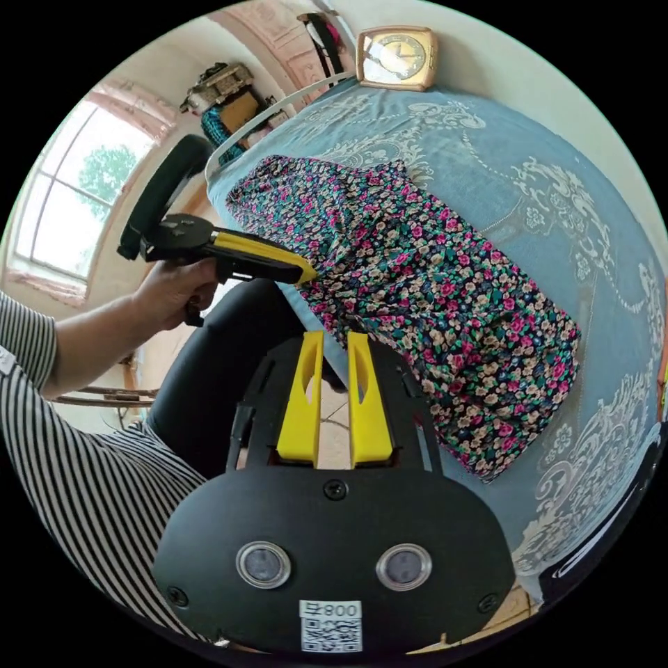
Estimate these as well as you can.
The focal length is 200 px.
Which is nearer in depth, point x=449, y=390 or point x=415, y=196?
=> Point x=449, y=390 sits closer.
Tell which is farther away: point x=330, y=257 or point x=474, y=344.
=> Point x=330, y=257 is the more distant one.
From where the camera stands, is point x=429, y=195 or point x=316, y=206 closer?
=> Point x=429, y=195 is closer.
